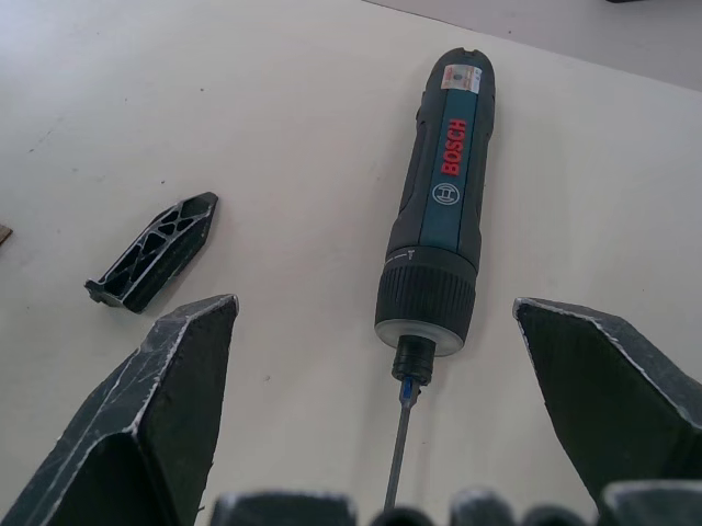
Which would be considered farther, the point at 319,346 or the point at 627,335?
the point at 319,346

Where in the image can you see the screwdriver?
(441, 219)

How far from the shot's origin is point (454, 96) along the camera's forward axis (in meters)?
0.205

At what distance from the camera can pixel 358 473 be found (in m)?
0.151

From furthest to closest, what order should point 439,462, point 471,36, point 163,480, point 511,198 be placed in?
1. point 471,36
2. point 511,198
3. point 439,462
4. point 163,480

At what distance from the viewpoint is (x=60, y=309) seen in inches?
7.76

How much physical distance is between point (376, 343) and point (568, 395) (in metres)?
0.096

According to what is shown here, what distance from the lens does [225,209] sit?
215 millimetres

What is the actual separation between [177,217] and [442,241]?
0.134 metres

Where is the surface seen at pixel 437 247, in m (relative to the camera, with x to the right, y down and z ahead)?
(0.031, -0.006, 0.162)

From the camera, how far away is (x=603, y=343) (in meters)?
0.072

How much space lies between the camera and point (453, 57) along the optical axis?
22.7 cm

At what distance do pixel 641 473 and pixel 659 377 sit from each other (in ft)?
0.050

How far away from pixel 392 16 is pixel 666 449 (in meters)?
0.295

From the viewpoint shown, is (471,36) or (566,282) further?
(471,36)

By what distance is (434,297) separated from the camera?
154 millimetres

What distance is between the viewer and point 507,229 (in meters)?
0.191

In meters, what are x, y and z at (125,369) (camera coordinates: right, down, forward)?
(-0.035, 0.016, 0.065)
